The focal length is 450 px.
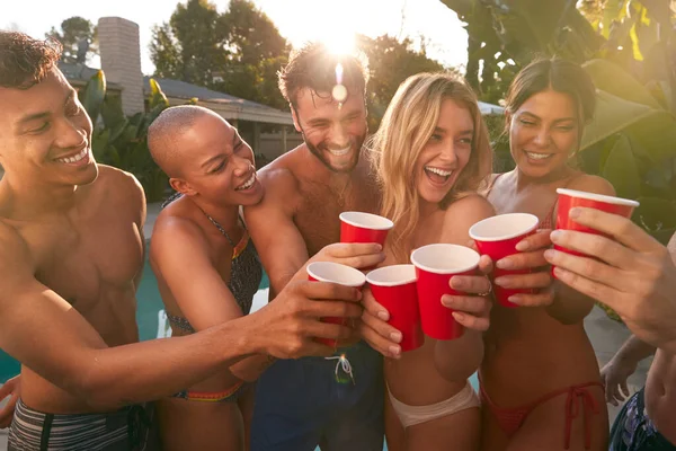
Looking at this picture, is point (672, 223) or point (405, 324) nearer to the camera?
point (405, 324)

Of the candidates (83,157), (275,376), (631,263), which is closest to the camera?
(631,263)

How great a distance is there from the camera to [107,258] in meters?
2.22

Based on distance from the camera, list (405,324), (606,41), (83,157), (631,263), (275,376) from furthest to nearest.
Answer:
(606,41), (275,376), (83,157), (405,324), (631,263)

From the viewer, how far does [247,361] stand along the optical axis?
1815 mm

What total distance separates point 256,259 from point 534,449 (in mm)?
1630

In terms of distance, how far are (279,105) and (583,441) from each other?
2826cm

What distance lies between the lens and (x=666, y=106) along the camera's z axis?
414 cm

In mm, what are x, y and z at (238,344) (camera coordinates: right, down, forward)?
(-336, 400, 1528)

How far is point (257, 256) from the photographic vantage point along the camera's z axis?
2.56 m

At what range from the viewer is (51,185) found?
79.0 inches

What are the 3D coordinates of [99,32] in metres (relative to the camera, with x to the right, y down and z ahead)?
(-8.12, -6.59, 15.47)

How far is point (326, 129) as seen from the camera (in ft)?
8.13

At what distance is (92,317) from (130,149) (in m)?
10.8

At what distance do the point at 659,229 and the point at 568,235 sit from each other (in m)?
3.52

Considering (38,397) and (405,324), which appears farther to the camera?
(38,397)

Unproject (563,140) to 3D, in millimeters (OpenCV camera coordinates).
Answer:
(1104, -416, 2217)

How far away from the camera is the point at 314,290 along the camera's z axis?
138 cm

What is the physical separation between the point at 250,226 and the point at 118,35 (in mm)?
15786

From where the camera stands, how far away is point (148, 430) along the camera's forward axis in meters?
2.25

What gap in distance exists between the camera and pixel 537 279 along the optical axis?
4.80ft

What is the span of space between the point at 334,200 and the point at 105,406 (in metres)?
1.52

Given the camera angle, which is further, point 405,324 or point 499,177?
point 499,177
